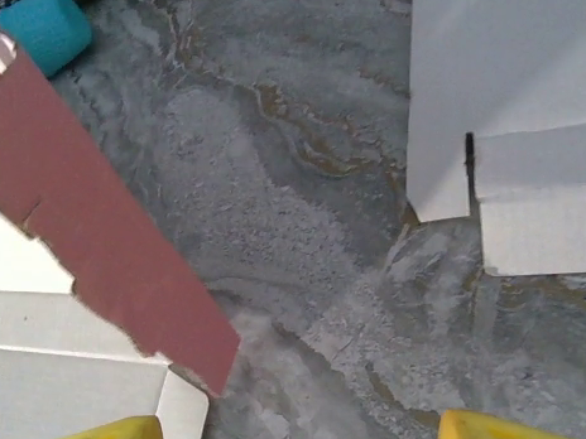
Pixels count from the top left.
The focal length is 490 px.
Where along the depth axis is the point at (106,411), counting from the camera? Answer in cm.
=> Somewhere near 19 centimetres.
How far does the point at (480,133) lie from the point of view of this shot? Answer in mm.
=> Its depth is about 191 millimetres.
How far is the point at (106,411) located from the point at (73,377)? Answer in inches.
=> That's roughly 1 inch.
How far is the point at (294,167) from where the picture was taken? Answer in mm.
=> The point at (294,167) sits about 229 millimetres away.
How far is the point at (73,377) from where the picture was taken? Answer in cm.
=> 21 centimetres.
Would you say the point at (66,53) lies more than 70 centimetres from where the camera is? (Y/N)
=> N
